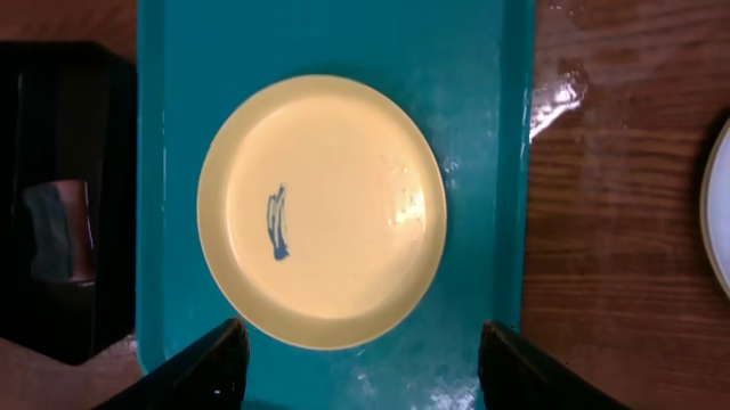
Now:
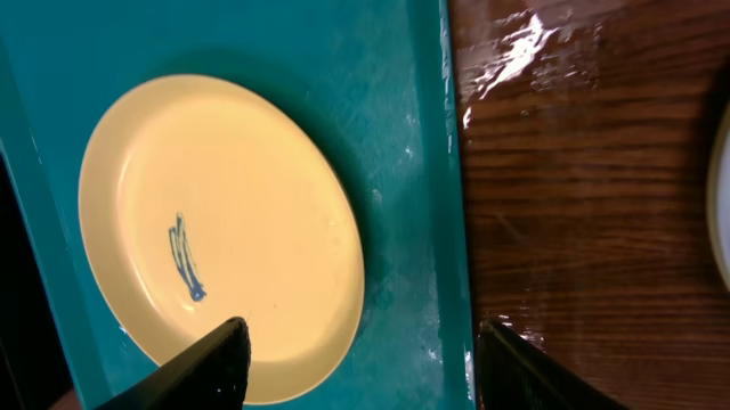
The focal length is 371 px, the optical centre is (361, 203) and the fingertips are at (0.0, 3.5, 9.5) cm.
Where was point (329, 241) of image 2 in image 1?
[412, 216]
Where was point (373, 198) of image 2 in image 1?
[451, 186]
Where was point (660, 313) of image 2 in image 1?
[663, 297]
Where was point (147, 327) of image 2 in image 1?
[229, 275]
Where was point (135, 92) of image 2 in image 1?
[275, 86]
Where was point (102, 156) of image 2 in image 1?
[230, 136]
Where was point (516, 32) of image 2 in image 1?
[573, 84]
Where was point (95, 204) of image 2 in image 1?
[213, 172]
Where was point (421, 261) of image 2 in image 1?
[484, 241]
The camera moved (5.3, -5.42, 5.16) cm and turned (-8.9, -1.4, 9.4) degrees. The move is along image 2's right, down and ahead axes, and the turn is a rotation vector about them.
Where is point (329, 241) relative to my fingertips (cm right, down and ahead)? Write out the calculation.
Match in image 1: (412, 216)
Lens distortion: small
With the camera's turn undone = (412, 216) rotated by (8.9, 1.4, -9.4) degrees = (418, 149)
Parallax in y = 149 - 241 = -92 px
Pixels from centre = 149 - 203 = -54 px
Depth = (focal length * move down - pixels from centre * move ahead) / parallax = (371 * (-5.42) - (-54) * 5.16) / (-92) = (-2010.82 - (-278.64)) / (-92) = -1732.18 / (-92) = 18.8 cm
Right of the camera = (x - centre x) * depth / focal length = (329 - 361) * 18.8 / 371 = -1.6 cm
Down from the camera = (y - centre y) * depth / focal length = (241 - 203) * 18.8 / 371 = 1.9 cm
From the fingertips = (right, down, depth) - fingertips = (-1.6, 1.9, 18.8) - (0.0, 3.5, 9.5) = (-1.6, -1.6, 9.3) cm
Between the fingers? no
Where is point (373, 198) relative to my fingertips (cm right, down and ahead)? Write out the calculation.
Match in image 1: (451, 186)
Lens distortion: small
With the camera's turn undone = (451, 186) rotated by (8.9, 1.4, -9.4) degrees = (454, 112)
Parallax in y = 112 - 198 = -86 px
Pixels from centre = 112 - 203 = -91 px
Depth = (focal length * move down - pixels from centre * move ahead) / parallax = (371 * (-5.42) - (-91) * 5.16) / (-86) = (-2010.82 - (-469.56)) / (-86) = -1541.26 / (-86) = 17.9 cm
Right of the camera = (x - centre x) * depth / focal length = (373 - 361) * 17.9 / 371 = 0.6 cm
Down from the camera = (y - centre y) * depth / focal length = (198 - 203) * 17.9 / 371 = -0.2 cm
From the fingertips = (right, down, depth) - fingertips = (0.6, -0.2, 17.9) - (0.0, 3.5, 9.5) = (0.6, -3.7, 8.4) cm
Between the fingers? no
